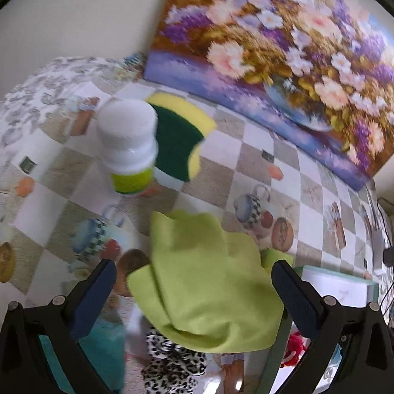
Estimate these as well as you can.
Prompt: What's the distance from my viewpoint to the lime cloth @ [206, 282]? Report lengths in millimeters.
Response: 134 mm

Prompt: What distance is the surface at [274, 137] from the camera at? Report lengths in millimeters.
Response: 335 mm

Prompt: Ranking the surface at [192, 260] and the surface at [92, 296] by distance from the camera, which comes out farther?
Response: the surface at [192, 260]

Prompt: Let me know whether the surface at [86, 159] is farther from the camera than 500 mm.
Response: no

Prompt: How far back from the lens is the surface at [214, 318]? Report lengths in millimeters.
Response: 131 mm

